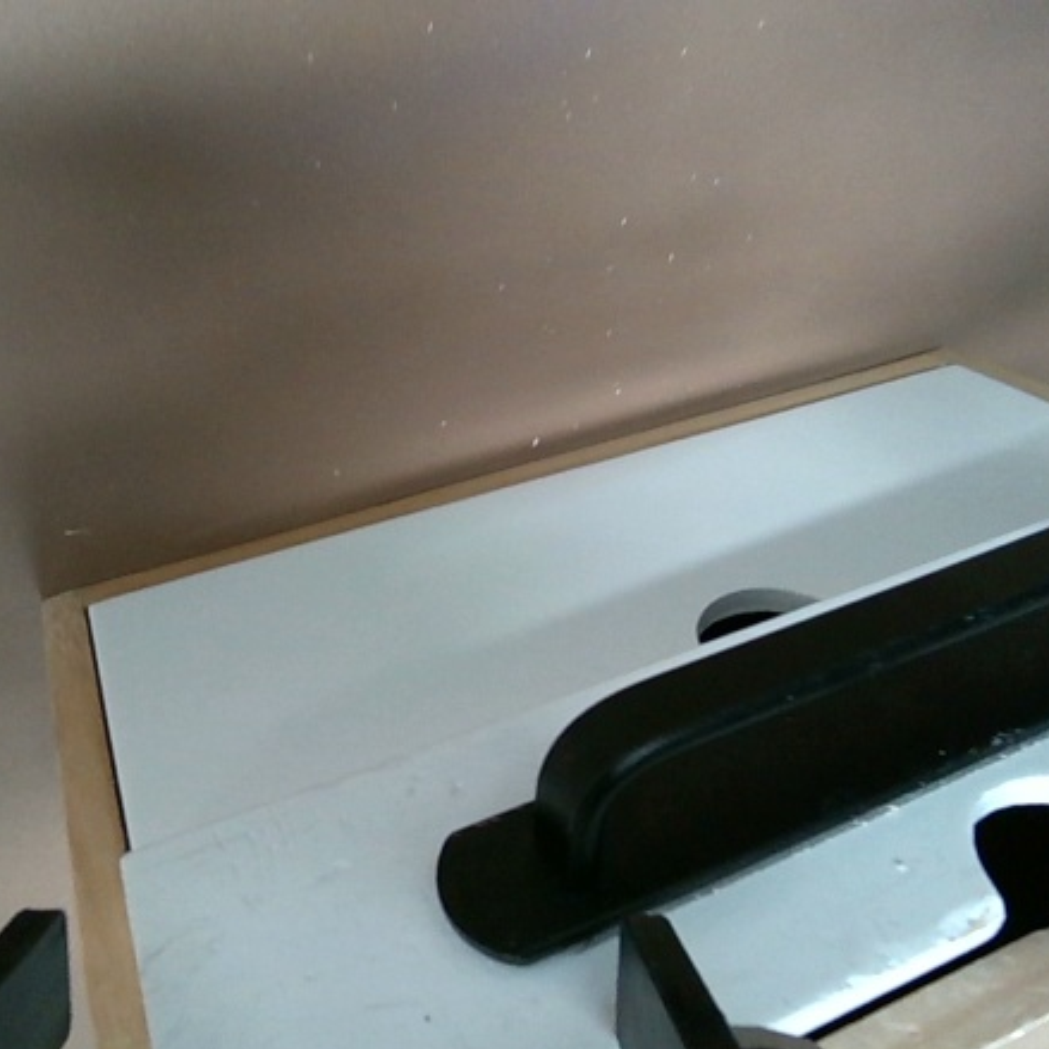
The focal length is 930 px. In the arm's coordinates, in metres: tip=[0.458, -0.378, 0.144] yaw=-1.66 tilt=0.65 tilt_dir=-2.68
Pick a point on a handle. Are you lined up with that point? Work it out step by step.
Handle: pixel (777, 765)
Where the gripper would land if lowered vertically: (178, 514)
Gap right in the image ≈ 0.090 m
Gap up in the image ≈ 0.009 m (measured in the arm's xy plane; from this camera angle, the point appears below the landing spot)
Image right, in the arm's axes = (cos(yaw), sin(yaw)) = (cos(-1.66), sin(-1.66)) = (-0.089, -0.996)
Image up, in the arm's axes = (-sin(yaw), cos(yaw)) = (0.996, -0.089)
Move = gap right × image right + gap up × image up = 0.090 × (-0.089, -0.996) + 0.009 × (0.996, -0.089) = (0.001, -0.090) m
New position = tip + move = (0.458, -0.378) + (0.001, -0.090) = (0.459, -0.468) m
Length of the move = √(0.001² + (-0.090)²) = 0.090 m
Lined up (within 0.02 m)? 0.090 ≥ 0.02, so no
